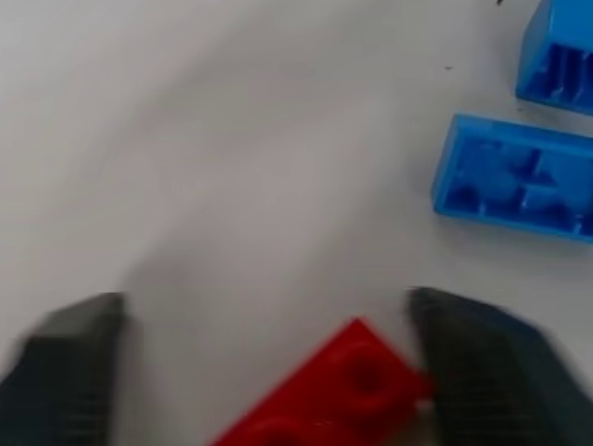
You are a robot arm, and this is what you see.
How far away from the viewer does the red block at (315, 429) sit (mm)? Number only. 89
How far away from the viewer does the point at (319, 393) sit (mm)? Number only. 92
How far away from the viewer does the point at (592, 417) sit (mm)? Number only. 70
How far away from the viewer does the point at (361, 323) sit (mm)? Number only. 98
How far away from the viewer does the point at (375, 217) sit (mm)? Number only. 118
